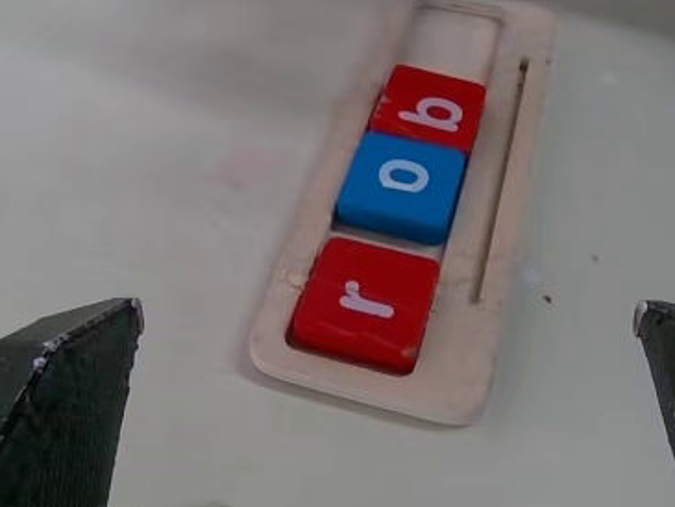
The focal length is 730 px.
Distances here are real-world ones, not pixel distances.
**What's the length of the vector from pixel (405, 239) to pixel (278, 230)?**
0.035 m

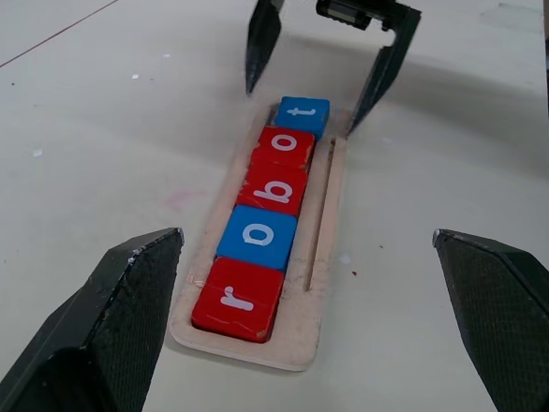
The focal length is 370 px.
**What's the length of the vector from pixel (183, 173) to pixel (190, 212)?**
0.027 m

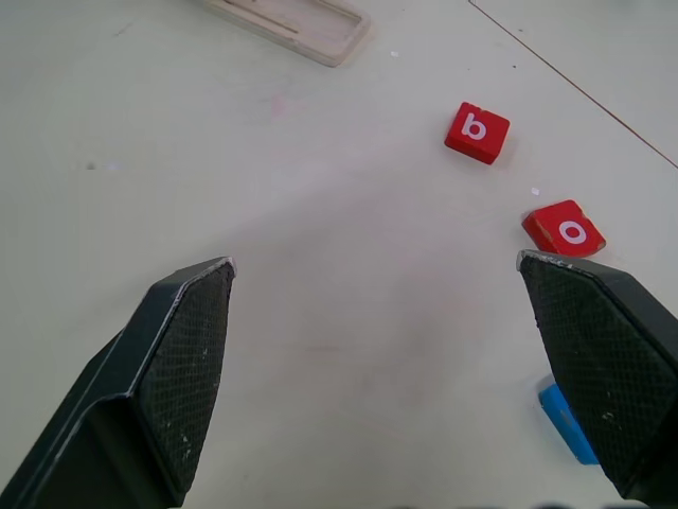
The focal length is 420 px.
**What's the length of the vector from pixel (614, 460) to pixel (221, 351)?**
0.077 m

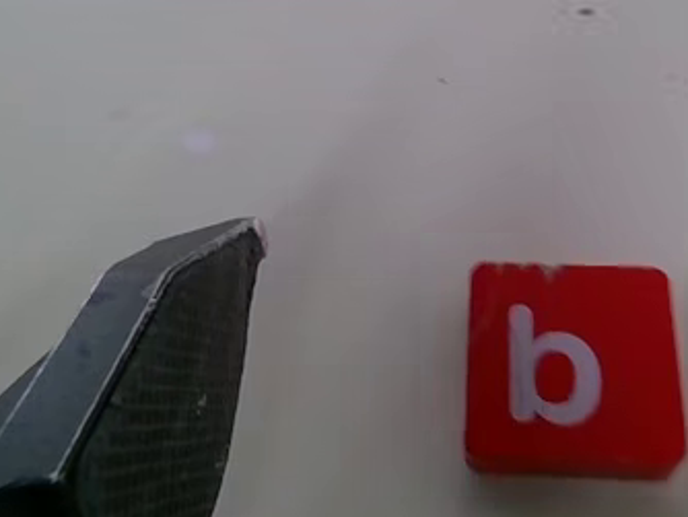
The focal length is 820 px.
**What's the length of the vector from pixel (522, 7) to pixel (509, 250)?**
0.062 m

